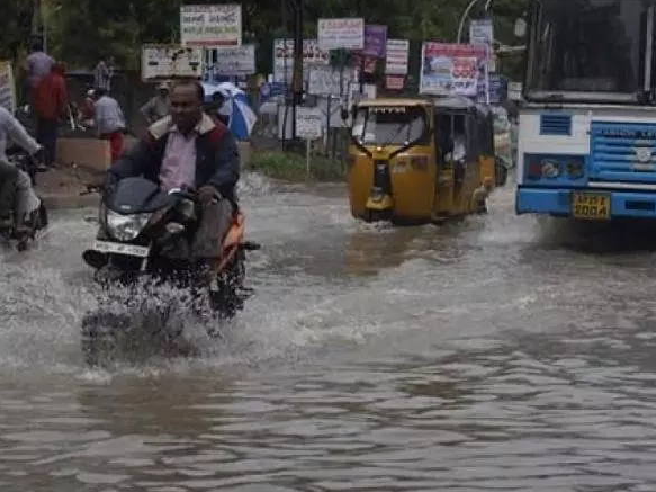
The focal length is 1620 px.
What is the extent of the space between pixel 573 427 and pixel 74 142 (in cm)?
2155

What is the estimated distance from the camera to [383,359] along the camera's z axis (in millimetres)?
9982

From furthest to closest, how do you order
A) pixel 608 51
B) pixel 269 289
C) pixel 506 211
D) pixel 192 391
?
pixel 506 211 → pixel 608 51 → pixel 269 289 → pixel 192 391

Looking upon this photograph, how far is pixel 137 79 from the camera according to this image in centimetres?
4336

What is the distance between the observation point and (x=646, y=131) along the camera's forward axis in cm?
1643

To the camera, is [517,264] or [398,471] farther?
[517,264]

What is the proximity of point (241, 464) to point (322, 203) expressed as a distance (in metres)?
19.9

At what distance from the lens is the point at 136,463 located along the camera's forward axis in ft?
22.8

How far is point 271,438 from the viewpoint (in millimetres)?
7564

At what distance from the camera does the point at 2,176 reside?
577 inches

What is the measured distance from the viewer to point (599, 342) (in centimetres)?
1081

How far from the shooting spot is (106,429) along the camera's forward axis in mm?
7681

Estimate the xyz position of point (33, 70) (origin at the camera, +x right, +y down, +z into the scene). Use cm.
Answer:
(-450, -268, 2505)

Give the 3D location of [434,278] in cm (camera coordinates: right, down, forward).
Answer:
(97, 30, 1469)

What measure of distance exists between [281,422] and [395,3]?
3777cm

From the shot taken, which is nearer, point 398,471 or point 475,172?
point 398,471

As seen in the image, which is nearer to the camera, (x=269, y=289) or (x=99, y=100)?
(x=269, y=289)

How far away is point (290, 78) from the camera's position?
1484 inches

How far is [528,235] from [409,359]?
9829mm

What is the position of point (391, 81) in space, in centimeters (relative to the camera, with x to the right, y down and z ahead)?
(159, -415, 4093)

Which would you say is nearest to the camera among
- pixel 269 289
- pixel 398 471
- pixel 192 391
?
pixel 398 471

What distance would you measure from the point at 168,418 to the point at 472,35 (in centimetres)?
3513

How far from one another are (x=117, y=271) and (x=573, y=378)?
2.68 m
